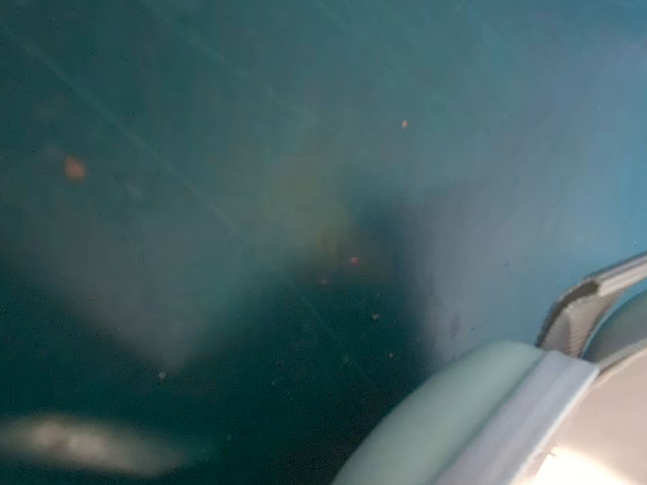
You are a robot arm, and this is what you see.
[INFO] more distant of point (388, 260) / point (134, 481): point (388, 260)
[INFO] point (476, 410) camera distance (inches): 2.7
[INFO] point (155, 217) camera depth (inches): 2.1
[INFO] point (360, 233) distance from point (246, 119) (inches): 1.2
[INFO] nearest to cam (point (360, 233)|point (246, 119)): point (246, 119)
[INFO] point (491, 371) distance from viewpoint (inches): 3.0
